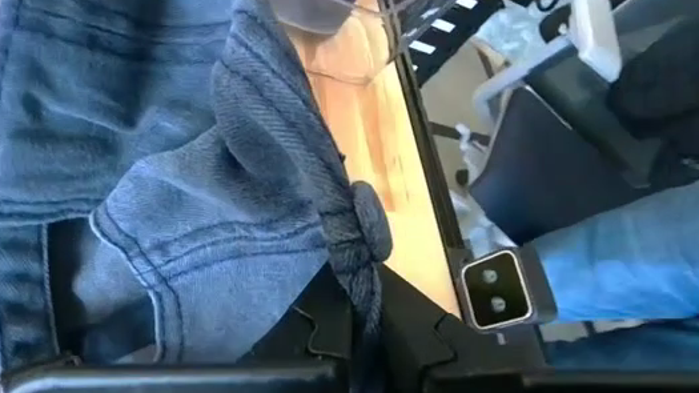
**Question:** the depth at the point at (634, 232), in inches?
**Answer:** 29

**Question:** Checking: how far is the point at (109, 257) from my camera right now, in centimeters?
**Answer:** 17

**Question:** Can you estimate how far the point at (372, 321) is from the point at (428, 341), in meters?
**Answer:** 0.02

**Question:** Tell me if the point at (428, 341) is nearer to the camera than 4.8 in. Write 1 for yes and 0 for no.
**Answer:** 1

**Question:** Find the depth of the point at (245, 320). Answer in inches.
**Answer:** 6

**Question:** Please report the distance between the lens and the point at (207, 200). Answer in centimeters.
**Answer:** 15

